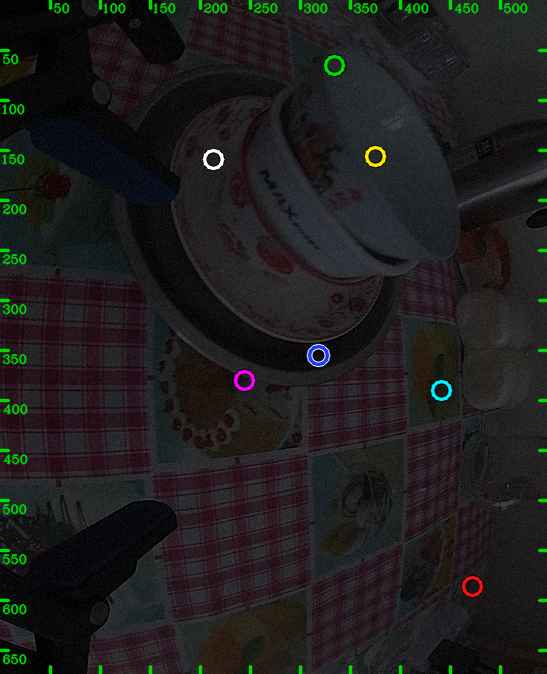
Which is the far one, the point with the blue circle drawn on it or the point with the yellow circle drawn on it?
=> the point with the blue circle drawn on it
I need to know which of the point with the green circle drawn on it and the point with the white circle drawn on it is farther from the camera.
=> the point with the white circle drawn on it
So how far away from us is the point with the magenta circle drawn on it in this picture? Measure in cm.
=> 25.2 centimetres
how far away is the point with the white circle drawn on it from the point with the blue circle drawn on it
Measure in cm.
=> 14.6 centimetres
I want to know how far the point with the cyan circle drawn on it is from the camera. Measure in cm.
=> 37.4 centimetres
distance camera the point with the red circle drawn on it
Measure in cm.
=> 40.2 centimetres
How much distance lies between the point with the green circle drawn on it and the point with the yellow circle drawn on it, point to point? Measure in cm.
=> 5.9 centimetres
